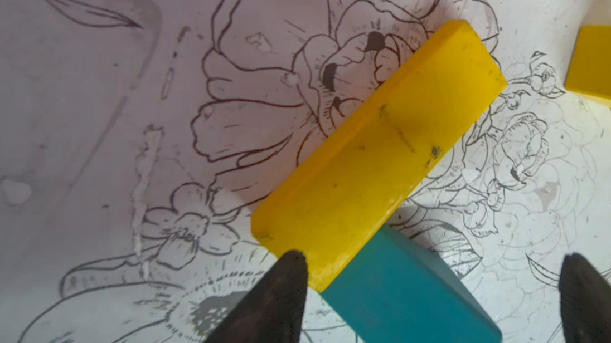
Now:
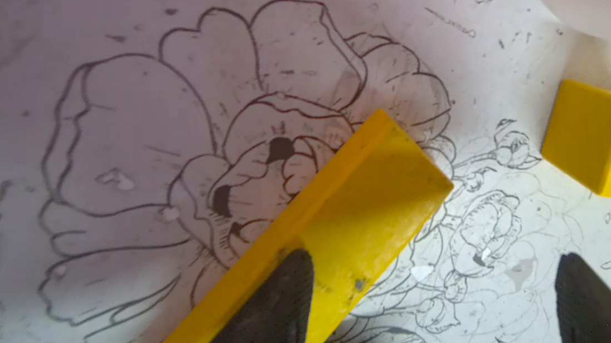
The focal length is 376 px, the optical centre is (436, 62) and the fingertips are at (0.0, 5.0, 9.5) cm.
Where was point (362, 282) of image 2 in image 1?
[436, 150]
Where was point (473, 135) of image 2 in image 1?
[514, 60]
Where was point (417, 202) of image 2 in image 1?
[480, 90]
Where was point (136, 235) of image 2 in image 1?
[266, 92]
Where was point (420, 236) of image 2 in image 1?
[470, 141]
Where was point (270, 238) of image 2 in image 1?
[367, 107]
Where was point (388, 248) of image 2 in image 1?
[457, 125]
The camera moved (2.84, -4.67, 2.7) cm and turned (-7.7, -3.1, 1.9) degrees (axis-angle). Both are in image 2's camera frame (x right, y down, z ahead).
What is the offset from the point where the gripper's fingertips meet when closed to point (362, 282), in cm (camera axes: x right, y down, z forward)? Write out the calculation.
Match in image 1: (436, 150)
Lens distortion: small
Corrected for the turn = (436, 150) rotated by (7.7, 3.1, -1.9) degrees = (458, 98)
Parallax in y = 98 − 282 = -184 px
Pixels from centre = 98 − 62 = 36 px
Depth = (focal length × move down − pixels from centre × move ahead) / parallax = (376 × (-4.67) − 36 × 2.7) / (-184) = (-1755.92 − 97.2) / (-184) = -1853.12 / (-184) = 10.1 cm
Right of the camera ≈ -2.0 cm
Down from the camera ≈ 5.6 cm
Offset = (right, down, depth) − fingertips = (-2.0, 5.6, 10.1) − (0.0, 5.0, 9.5) = (-2.0, 0.6, 0.6) cm
Is that point where the fingertips would close? yes
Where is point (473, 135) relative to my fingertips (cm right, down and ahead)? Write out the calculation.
Match in image 1: (514, 60)
Lens distortion: small
Corrected for the turn = (514, 60) rotated by (7.7, 3.1, -1.9) degrees = (535, 6)
Parallax in y = 6 − 135 = -129 px
Pixels from centre = 6 − 62 = -56 px
Depth = (focal length × move down − pixels from centre × move ahead) / parallax = (376 × (-4.67) − (-56) × 2.7) / (-129) = (-1755.92 − (-151.2)) / (-129) = -1604.72 / (-129) = 12.4 cm
Right of the camera = (x − centre x) × depth / focal length = (473 − 436) × 12.4 / 376 = 1.2 cm
Down from the camera = (y − centre y) × depth / focal length = (135 − 62) × 12.4 / 376 = 2.4 cm
Offset = (right, down, depth) − fingertips = (1.2, 2.4, 12.4) − (0.0, 5.0, 9.5) = (1.2, -2.6, 2.9) cm
Is that point where the fingertips would close? no
